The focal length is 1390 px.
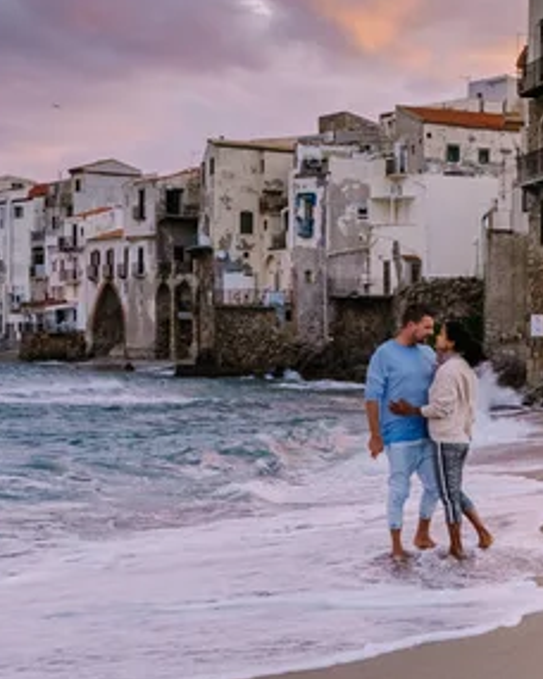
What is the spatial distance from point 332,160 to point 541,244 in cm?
3103

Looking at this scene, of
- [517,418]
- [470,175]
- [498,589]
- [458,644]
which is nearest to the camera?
[458,644]

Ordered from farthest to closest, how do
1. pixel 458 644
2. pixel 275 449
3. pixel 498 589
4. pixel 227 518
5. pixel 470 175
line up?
pixel 470 175 → pixel 275 449 → pixel 227 518 → pixel 498 589 → pixel 458 644

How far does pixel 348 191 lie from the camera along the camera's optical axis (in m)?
70.1

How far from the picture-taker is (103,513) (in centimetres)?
1469

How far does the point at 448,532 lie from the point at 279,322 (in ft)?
207

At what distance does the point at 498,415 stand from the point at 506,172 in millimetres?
32207

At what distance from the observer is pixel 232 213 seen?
77.9 metres

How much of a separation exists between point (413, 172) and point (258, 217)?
12.7 m

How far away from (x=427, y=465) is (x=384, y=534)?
4.81ft

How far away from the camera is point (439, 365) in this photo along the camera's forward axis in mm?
9883

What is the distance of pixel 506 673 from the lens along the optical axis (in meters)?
6.04

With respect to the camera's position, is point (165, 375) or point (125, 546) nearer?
point (125, 546)

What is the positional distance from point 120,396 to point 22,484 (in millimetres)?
34678

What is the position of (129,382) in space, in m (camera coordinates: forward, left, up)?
(65.60, 6.69, -2.03)

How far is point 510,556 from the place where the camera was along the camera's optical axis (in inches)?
378

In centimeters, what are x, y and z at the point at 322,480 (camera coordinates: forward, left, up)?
(1861, -69, -189)

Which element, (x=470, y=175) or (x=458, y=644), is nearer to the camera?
(x=458, y=644)

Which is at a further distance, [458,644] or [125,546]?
[125,546]

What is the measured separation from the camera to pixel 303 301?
7205 centimetres

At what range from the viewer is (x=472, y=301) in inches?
2371

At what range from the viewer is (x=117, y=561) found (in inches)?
415

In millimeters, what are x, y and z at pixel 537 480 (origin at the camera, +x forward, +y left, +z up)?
(15830, -3018, -1600)
